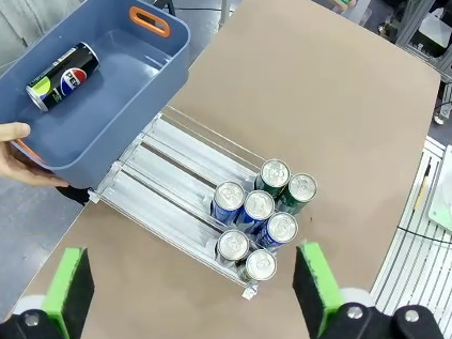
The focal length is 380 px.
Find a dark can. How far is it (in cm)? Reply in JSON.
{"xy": [77, 65], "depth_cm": 55.5}
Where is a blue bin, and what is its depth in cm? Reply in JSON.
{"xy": [139, 42], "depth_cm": 62.8}
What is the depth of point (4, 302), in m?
1.456
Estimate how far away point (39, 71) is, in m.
0.562
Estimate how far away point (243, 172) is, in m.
0.794
